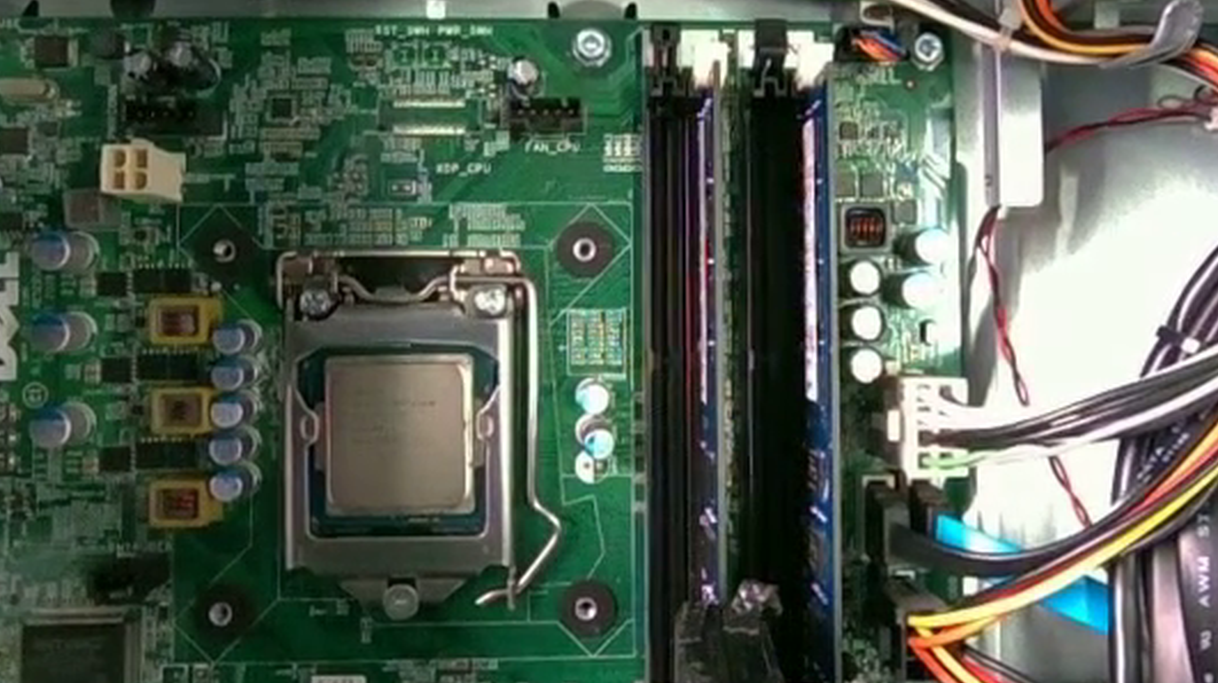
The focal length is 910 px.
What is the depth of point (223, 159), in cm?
19.1
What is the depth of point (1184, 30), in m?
0.169
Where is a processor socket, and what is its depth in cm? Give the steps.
Location: (404, 445)
Endpoints: (396, 356), (396, 516)
Size in the image = 516 − 356 = 160 px
True size ≈ 3.3 cm
Depth = focal length × true size ÷ size in the image = 910 × 3.3 ÷ 160 = 18.8 cm
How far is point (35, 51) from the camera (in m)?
0.189
